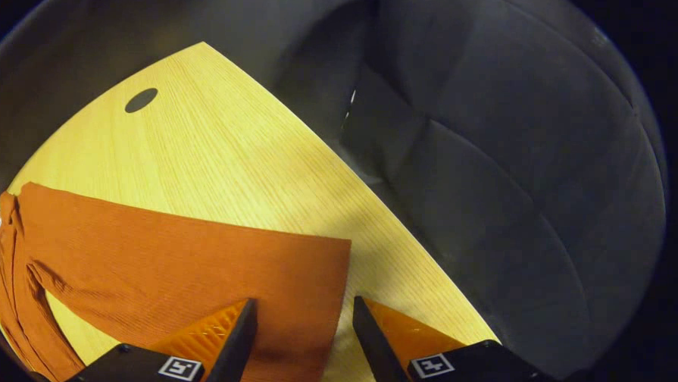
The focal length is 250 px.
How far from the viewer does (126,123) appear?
0.612 ft

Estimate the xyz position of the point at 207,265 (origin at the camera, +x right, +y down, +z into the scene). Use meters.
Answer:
(-0.081, 0.053, 0.129)

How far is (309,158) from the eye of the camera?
16.4 cm

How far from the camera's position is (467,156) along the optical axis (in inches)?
17.78

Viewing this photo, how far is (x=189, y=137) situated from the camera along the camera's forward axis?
6.74 inches

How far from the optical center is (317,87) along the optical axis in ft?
1.94

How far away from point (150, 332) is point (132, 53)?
0.50m

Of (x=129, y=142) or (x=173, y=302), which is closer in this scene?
(x=173, y=302)

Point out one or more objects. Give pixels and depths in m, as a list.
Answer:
- table (213, 142): 0.168 m

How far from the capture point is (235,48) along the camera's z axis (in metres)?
0.37

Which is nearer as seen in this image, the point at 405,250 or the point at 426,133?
the point at 405,250

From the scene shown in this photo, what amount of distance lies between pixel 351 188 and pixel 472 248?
1.796 ft

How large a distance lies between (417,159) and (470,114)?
21.2cm

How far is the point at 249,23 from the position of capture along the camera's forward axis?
0.34 metres

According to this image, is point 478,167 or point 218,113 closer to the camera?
point 218,113

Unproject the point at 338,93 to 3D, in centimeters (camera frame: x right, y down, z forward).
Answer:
(0.5, -31.7, 65.1)

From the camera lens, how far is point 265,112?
0.610 feet

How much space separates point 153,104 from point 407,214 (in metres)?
0.69
